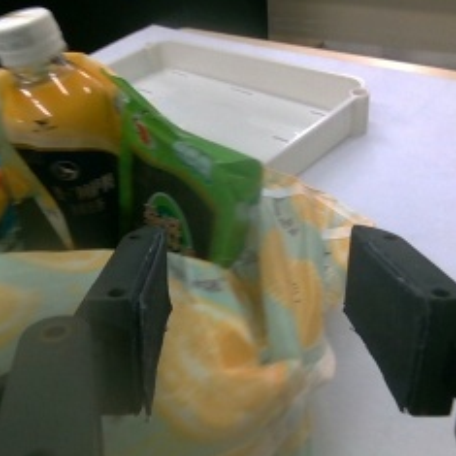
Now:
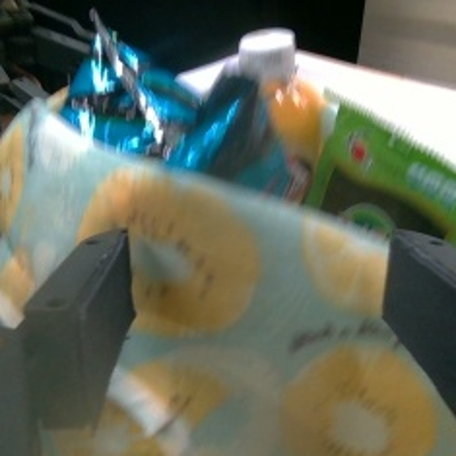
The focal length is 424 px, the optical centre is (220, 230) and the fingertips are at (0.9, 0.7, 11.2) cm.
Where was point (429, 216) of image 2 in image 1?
[201, 193]
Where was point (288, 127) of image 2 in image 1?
[50, 118]
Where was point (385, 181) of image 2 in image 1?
[165, 160]
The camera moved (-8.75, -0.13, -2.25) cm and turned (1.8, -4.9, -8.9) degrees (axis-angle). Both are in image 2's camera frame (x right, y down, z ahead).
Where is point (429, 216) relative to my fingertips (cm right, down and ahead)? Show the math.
Same point in image 1: (201, 193)
Lens distortion: small
Corrected for the turn = (201, 193) rotated by (-1.8, 4.9, 8.9) degrees = (242, 207)
Shift in x = 242 - 429 = -187 px
Pixels from centre = 242 - 220 = 22 px
Depth = (focal length * move right - pixels from centre * move ahead) / shift = (424 * (-8.75) - 22 * (-2.25)) / (-187) = (-3710 - (-49.5)) / (-187) = -3660.5 / (-187) = 19.6 cm
Right of the camera = (x - centre x) * depth / focal length = (429 - 220) * 19.6 / 424 = 9.7 cm
Down from the camera = (y - centre y) * depth / focal length = (216 - 230) * 19.6 / 424 = -0.6 cm
Offset = (right, down, depth) - fingertips = (9.7, -0.6, 19.6) - (0.9, 0.7, 11.2) = (8.8, -1.3, 8.4) cm
Would the fingertips close on that exact spot? no
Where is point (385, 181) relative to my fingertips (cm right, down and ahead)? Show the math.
Same point in image 1: (165, 160)
Lens distortion: small
Corrected for the turn = (165, 160) rotated by (-1.8, 4.9, 8.9) degrees = (212, 169)
Shift in x = 212 - 385 = -173 px
Pixels from centre = 212 - 220 = -8 px
Depth = (focal length * move right - pixels from centre * move ahead) / shift = (424 * (-8.75) - (-8) * (-2.25)) / (-173) = (-3710 - 18) / (-173) = -3728 / (-173) = 21.5 cm
Right of the camera = (x - centre x) * depth / focal length = (385 - 220) * 21.5 / 424 = 8.4 cm
Down from the camera = (y - centre y) * depth / focal length = (181 - 230) * 21.5 / 424 = -2.5 cm
Offset = (right, down, depth) - fingertips = (8.4, -2.5, 21.5) - (0.9, 0.7, 11.2) = (7.5, -3.2, 10.3) cm
Would the fingertips close on that exact spot? no
